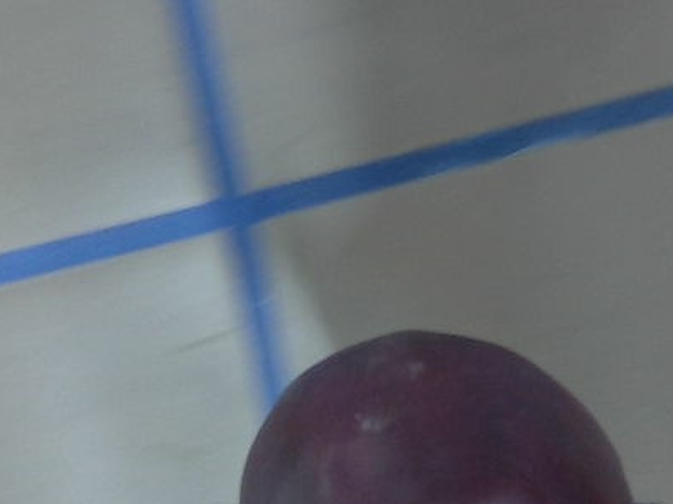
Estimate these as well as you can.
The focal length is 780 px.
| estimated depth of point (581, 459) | 14 centimeters |
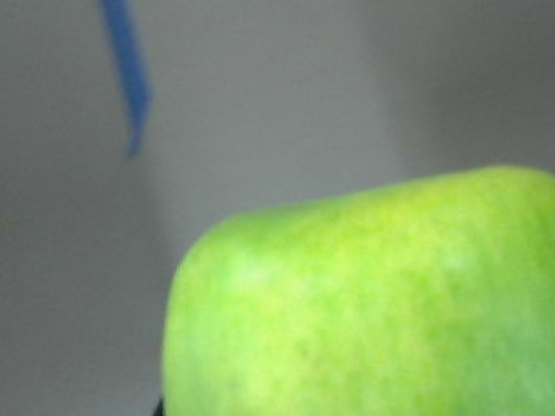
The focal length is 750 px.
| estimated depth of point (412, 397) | 11 centimeters |
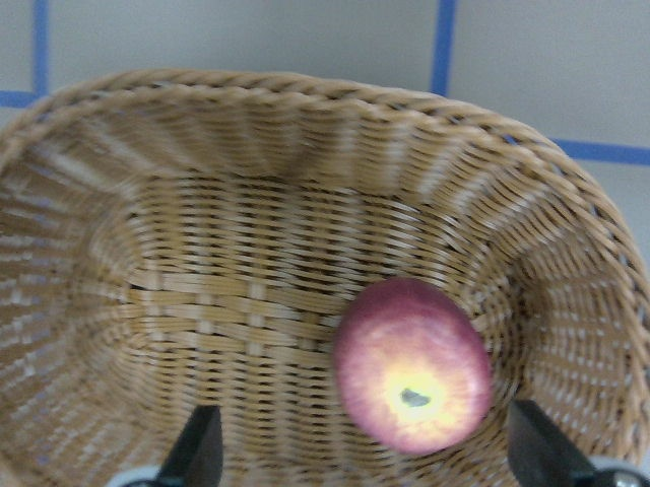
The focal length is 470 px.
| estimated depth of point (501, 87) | 26 centimeters |
